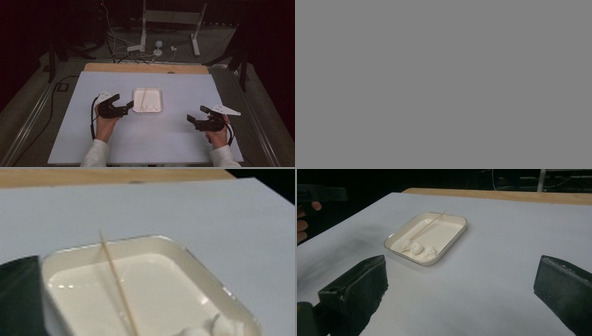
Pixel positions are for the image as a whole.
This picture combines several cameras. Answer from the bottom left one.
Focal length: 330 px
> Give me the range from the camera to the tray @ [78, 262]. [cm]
29.0
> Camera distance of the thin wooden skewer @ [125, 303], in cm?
27.0
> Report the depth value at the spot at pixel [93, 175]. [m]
0.476
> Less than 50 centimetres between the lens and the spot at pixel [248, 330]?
yep
